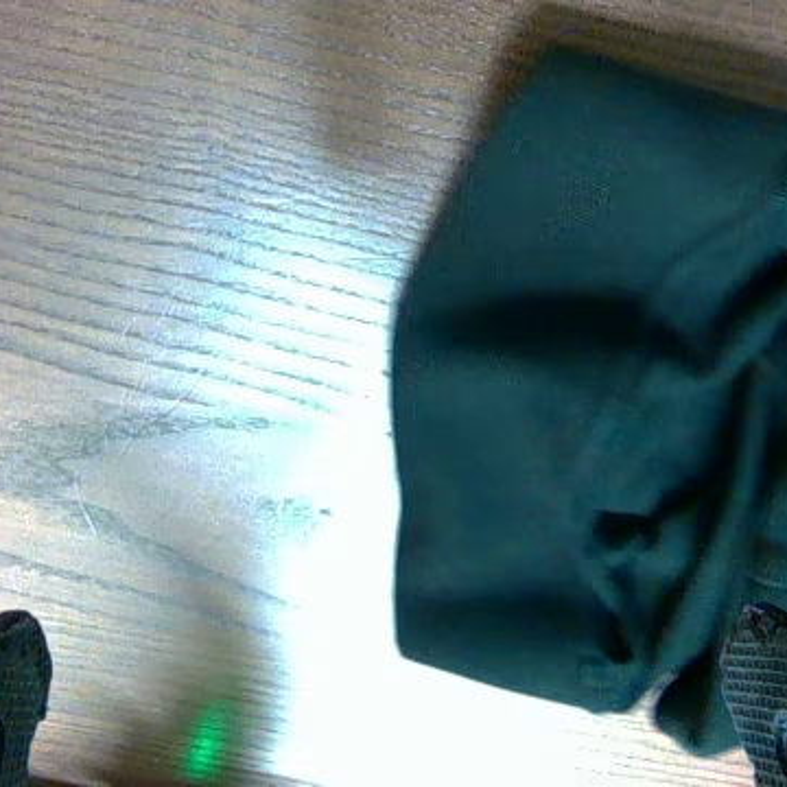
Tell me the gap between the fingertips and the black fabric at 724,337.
Approximately 144mm.
